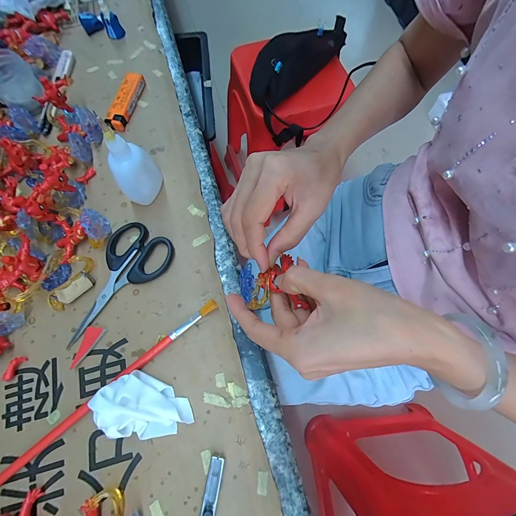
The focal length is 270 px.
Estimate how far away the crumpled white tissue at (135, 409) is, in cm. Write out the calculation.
Opposite edges: (87, 406), (191, 406)
Real span ≈ 8.1 cm
Span in pixels = 191 - 87 = 104 px
Depth = focal length * real span / span in pixels = 270 * 8.1 / 104 = 21.0 cm
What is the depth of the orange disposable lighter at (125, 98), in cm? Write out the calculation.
Opposite edges: (139, 73), (113, 129)
Real span ≈ 7.4 cm
Span in pixels = sqrt((139 - 113)^2 + (129 - 73)^2) = 62 px
Depth = focal length * real span / span in pixels = 270 * 7.4 / 62 = 32.2 cm
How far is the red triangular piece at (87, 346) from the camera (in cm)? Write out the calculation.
Opposite edges: (100, 327), (69, 368)
Real span ≈ 4.7 cm
Span in pixels = sqrt((100 - 69)^2 + (368 - 327)^2) = 51 px
Depth = focal length * real span / span in pixels = 270 * 4.7 / 51 = 24.9 cm
